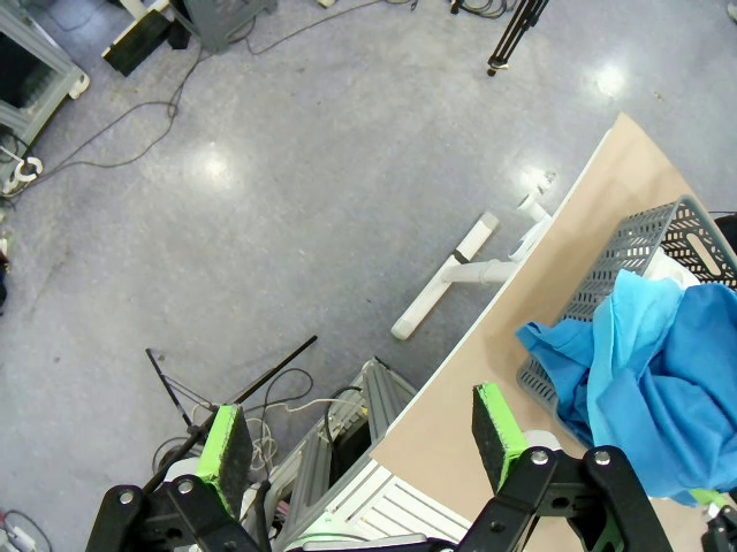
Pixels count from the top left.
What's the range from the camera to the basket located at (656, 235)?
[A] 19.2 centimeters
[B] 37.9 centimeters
[B] 37.9 centimeters
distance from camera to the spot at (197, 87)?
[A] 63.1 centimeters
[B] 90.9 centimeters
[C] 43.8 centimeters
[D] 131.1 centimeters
[D] 131.1 centimeters
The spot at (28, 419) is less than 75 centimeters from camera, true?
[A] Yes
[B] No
[B] No
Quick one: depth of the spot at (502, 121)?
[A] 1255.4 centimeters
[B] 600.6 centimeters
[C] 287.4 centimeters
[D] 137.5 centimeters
[D] 137.5 centimeters
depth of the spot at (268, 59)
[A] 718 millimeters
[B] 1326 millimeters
[B] 1326 millimeters
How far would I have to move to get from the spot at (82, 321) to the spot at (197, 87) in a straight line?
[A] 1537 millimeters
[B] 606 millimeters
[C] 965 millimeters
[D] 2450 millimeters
[C] 965 millimeters
